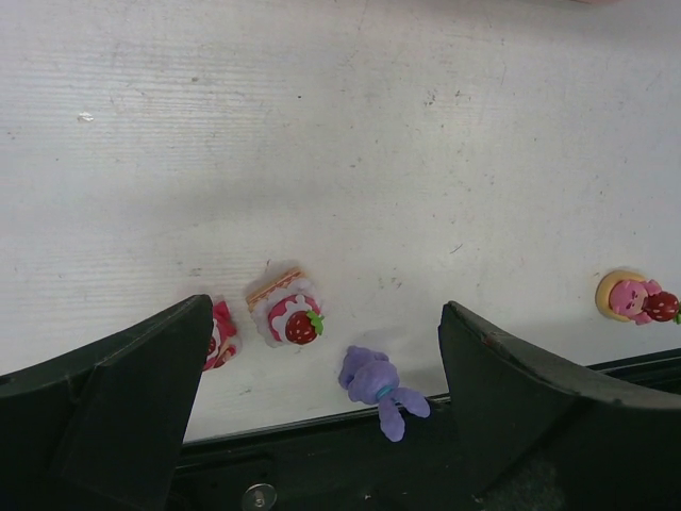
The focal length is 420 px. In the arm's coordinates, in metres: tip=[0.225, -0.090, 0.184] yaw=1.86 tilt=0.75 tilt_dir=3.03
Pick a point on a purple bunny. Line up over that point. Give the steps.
Purple bunny: at (369, 378)
Going straight down, the gripper lands at: (255, 238)
Error right in the picture ≈ 0.076 m
Error up in the picture ≈ -0.104 m
Picture right, in the arm's axes = (cos(yaw), sin(yaw)) = (cos(1.86), sin(1.86)) = (-0.285, 0.958)
Picture up, in the arm's axes = (-sin(yaw), cos(yaw)) = (-0.958, -0.285)
Move = error right × picture right + error up × picture up = 0.076 × (-0.285, 0.958) + (-0.104) × (-0.958, -0.285) = (0.078, 0.102) m
Target = tip + move = (0.225, -0.090) + (0.078, 0.102) = (0.303, 0.012) m
Length of the move = √(0.078² + 0.102²) = 0.128 m
Lined up before the move (within 0.02 m)? 0.128 ≥ 0.02, so no
